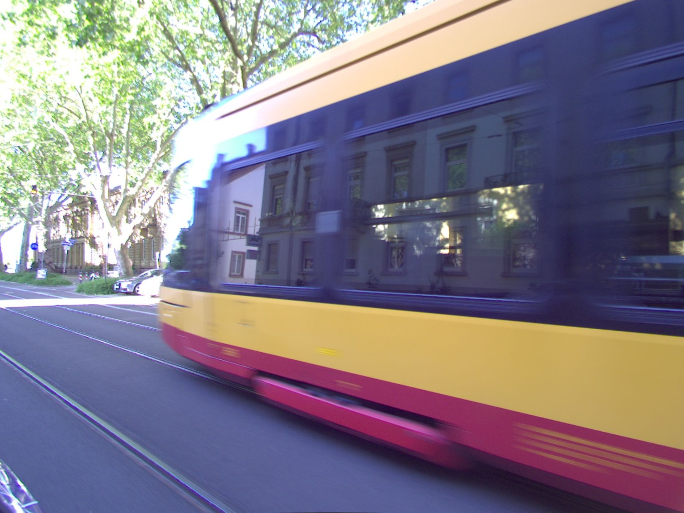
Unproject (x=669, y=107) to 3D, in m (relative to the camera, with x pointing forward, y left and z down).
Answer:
(3.48, -2.62, -1.16)

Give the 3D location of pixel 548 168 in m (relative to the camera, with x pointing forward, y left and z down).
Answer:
(4.60, -2.20, -0.92)

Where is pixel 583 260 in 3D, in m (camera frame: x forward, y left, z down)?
(2.28, -1.27, 0.02)

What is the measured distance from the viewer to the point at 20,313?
44.8 ft

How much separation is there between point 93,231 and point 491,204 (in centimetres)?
6468

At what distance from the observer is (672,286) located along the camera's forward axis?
198 centimetres

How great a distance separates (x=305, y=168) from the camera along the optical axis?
13.8 ft

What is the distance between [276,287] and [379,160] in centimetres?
240

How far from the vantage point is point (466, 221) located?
268 centimetres

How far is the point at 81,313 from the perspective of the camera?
530 inches

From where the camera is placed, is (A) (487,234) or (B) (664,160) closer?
(A) (487,234)

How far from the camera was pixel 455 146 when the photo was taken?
15.5 ft

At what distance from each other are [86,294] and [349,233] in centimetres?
2482

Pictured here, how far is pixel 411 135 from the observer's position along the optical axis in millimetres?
2844

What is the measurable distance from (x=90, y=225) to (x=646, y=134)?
64625mm

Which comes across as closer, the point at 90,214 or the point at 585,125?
the point at 585,125

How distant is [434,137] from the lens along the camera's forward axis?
112 inches

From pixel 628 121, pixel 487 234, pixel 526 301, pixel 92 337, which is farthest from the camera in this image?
pixel 92 337

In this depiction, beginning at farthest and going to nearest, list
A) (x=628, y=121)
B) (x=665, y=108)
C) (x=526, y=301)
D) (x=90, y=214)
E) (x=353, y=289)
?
1. (x=90, y=214)
2. (x=628, y=121)
3. (x=665, y=108)
4. (x=353, y=289)
5. (x=526, y=301)

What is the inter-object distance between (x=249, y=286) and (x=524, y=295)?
2497mm

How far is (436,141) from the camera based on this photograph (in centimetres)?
274

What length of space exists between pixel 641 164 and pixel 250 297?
3.88 meters
